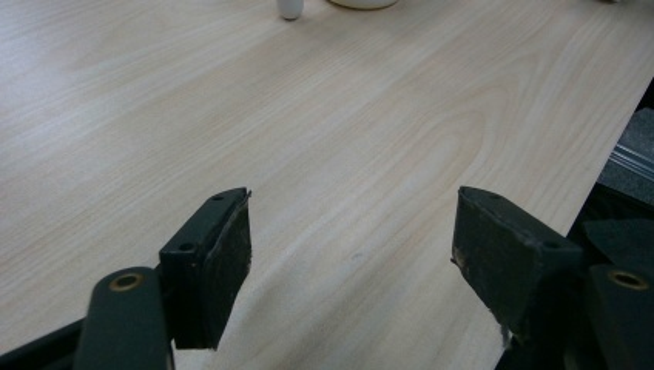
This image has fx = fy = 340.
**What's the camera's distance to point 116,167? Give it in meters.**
Approximately 0.147 meters.

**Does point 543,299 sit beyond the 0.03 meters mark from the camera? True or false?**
true

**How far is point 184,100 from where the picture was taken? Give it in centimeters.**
I'd say 17.4 centimeters.

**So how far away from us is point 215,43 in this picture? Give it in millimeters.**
203 millimeters or so.

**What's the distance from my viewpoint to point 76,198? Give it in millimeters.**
It's about 137 millimeters away.

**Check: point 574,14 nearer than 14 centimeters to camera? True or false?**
false

